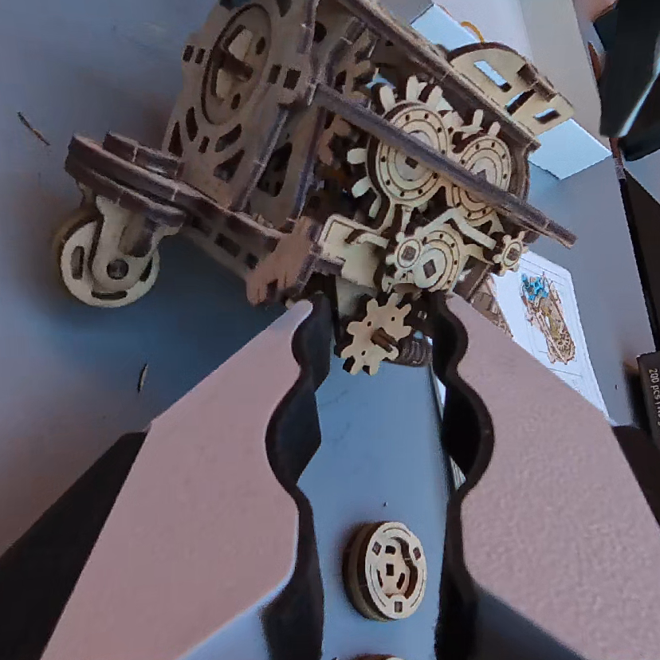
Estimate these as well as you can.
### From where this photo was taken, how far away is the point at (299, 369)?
approximately 0.109 m

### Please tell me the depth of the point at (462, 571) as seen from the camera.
approximately 0.071 m

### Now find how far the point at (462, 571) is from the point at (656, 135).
approximately 0.495 m

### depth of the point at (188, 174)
approximately 0.132 m

